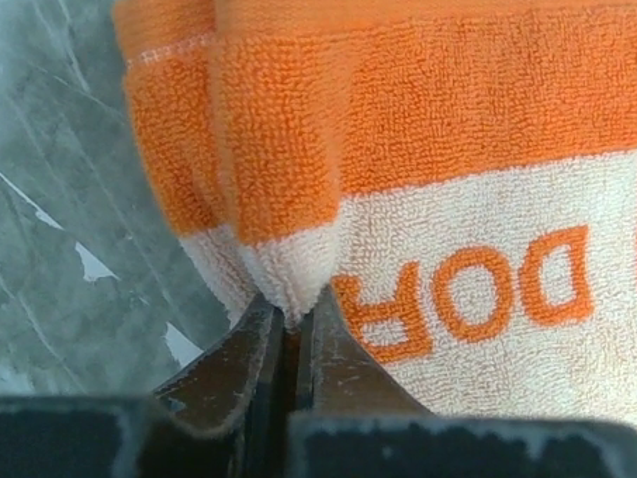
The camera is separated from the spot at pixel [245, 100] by 4.8 in.
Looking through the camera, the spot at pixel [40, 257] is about 5.4 in away.
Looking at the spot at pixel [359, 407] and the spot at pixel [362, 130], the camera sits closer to the spot at pixel [359, 407].
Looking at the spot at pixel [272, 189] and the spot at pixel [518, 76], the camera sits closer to the spot at pixel [272, 189].
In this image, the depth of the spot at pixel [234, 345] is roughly 4.0 in.
